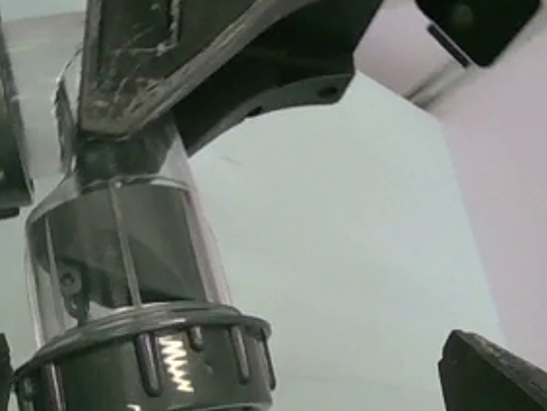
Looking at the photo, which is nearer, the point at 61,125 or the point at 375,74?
the point at 61,125

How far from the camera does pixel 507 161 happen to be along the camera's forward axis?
0.944m

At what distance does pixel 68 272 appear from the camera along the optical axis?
185 mm

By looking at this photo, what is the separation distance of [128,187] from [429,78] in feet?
3.015

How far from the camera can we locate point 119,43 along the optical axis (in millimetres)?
207

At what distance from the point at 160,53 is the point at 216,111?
7.0 centimetres

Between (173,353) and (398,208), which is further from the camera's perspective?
(398,208)

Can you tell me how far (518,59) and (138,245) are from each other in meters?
0.887

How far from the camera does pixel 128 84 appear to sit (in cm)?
20.2

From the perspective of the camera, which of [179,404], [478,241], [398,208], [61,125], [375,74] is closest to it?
[179,404]

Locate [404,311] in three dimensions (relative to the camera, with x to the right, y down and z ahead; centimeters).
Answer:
(12.4, 10.1, 74.4)

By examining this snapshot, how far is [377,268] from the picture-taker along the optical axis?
749mm

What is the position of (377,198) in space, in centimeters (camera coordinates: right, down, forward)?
(10.6, -0.8, 82.0)

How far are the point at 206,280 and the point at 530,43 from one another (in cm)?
88.3

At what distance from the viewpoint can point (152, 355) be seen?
0.167 metres

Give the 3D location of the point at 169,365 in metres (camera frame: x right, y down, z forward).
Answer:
(-0.024, 0.035, 0.169)

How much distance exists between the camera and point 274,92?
0.285m

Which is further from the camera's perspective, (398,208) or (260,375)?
(398,208)

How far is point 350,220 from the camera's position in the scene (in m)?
0.760

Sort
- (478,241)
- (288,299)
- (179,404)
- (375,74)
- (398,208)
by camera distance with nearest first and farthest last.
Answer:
(179,404) < (288,299) < (398,208) < (478,241) < (375,74)

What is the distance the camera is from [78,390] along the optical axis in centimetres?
16.5

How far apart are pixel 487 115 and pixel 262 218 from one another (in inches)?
17.61

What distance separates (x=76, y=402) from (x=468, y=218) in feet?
2.720
